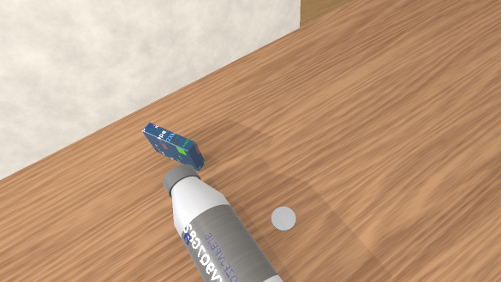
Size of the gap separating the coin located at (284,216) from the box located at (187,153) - 84 millimetres
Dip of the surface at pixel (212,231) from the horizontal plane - 1°
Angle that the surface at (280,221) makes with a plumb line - 90°
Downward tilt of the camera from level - 55°
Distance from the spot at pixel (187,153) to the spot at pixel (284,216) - 101 millimetres
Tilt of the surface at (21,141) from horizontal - 90°
